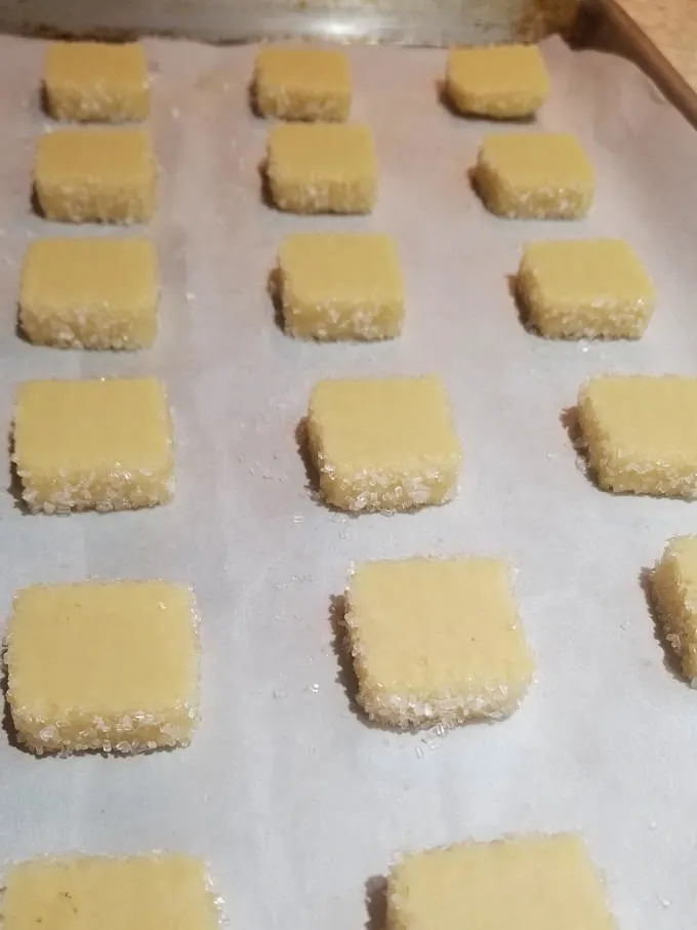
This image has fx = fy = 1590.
Query: Wider than 8 cm? I mean the square cookie seen at <103, 665>.
Result: No
Query: what depth is the square cookie seen at <103, 665> at
Answer in cm.
Result: 34 cm
